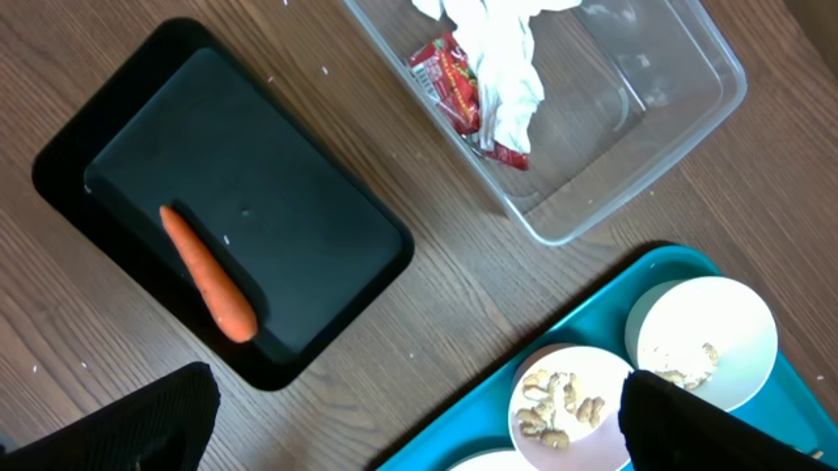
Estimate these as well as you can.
- From the camera's view, does the carrot add to the count of things on the gripper's left side?
- yes
- Would nudging the red wrapper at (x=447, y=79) rightward in the camera's view give it more room from the carrot?
- yes
- If a horizontal line sweeps up the photo from its bottom edge, which would it touch first, the carrot or the red wrapper?
- the carrot
